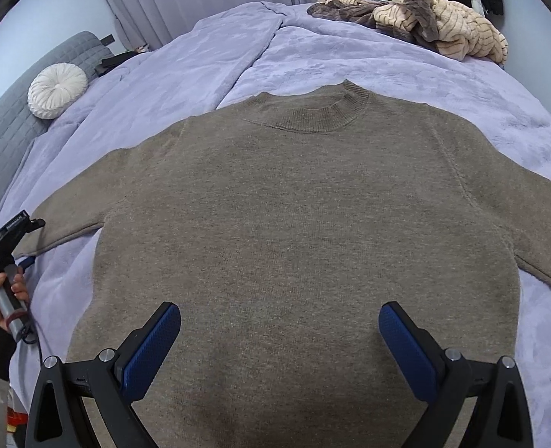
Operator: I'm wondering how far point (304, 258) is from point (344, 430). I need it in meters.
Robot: Best guess: 0.127 meters.
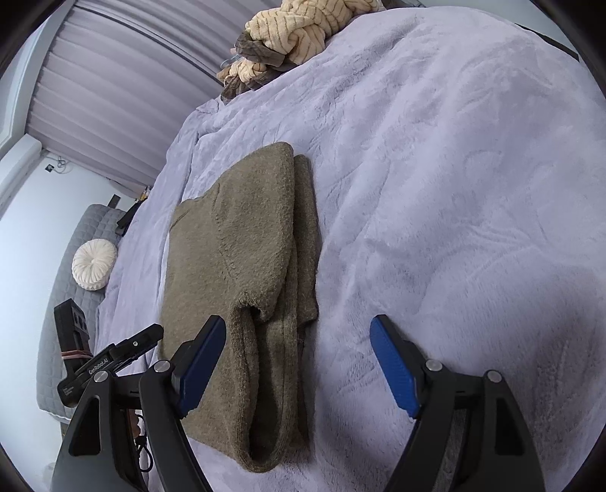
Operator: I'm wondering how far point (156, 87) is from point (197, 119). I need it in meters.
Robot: Best guess: 0.659 meters.
